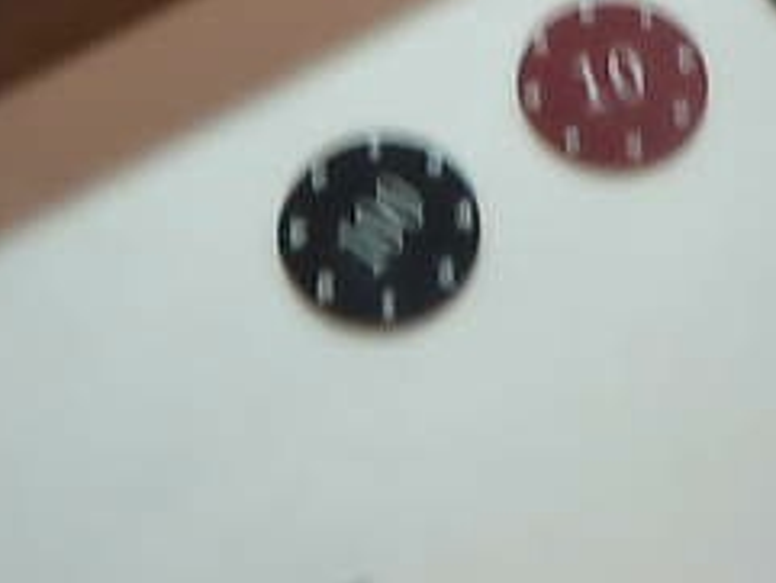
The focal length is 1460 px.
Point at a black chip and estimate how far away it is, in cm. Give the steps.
Location: (381, 214)
Edge pixels: (278, 230), (478, 230)
Span in pixels = 478 - 278 = 200 px
True span ≈ 3.8 cm
Depth = focal length × true span / span in pixels = 1460 × 3.8 / 200 = 27.7 cm
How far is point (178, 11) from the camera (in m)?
0.300
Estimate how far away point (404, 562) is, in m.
0.249
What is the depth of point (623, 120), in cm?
28.9
